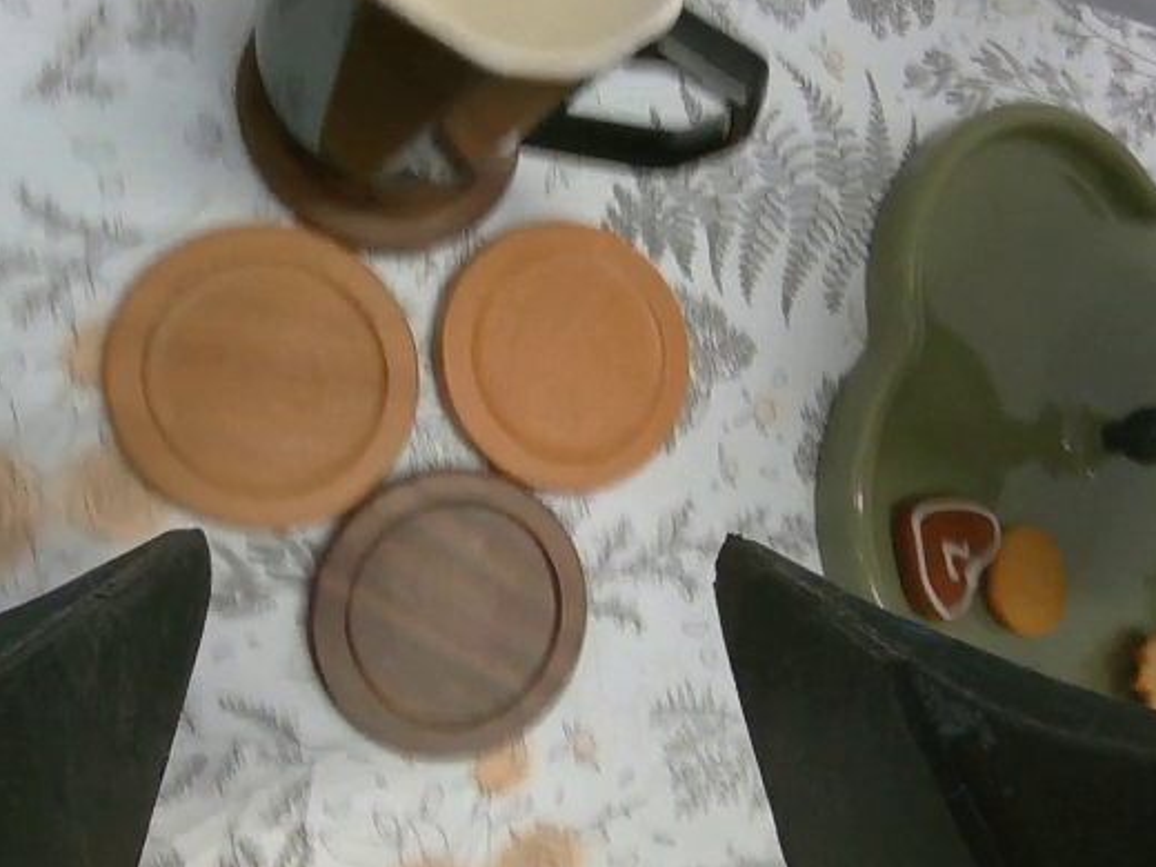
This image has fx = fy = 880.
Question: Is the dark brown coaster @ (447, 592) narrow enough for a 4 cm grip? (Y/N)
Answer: N

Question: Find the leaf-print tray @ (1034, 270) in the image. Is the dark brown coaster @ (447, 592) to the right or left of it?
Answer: Left

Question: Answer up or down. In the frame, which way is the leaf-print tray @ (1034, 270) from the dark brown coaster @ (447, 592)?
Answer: Up

